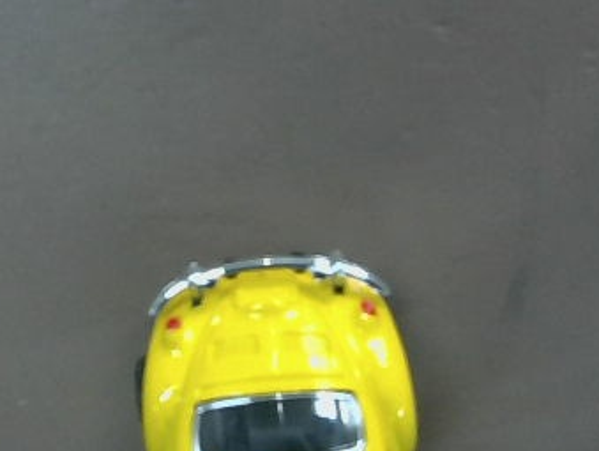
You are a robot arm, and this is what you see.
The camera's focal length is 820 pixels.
(1) If I drew a straight line from the surface at <32, 29> to the surface at <36, 39>, how long would it be?
Solution: Close to 2 millimetres.
(2) distance camera the surface at <32, 29>
Solution: The depth is 150 millimetres.
(3) distance from camera to the surface at <382, 110>?
Solution: Looks like 153 millimetres.
(4) Taking depth into account, what's the distance between the surface at <382, 110> and the surface at <30, 377>?
Solution: Somewhere around 85 millimetres.
(5) Give the depth of the surface at <30, 377> relative to the camera.
Solution: The camera is 159 millimetres from the surface at <30, 377>.
(6) What distance is the surface at <387, 190> from the camera at?
Solution: Roughly 155 millimetres from the viewpoint.
